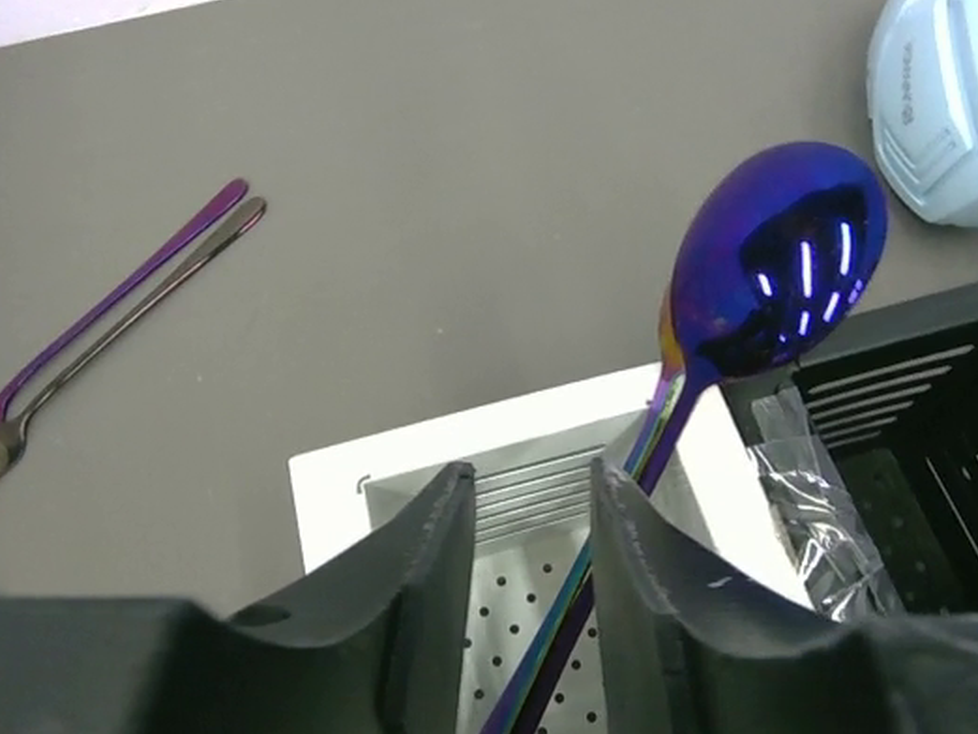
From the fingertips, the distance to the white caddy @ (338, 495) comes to 0.05 meters.
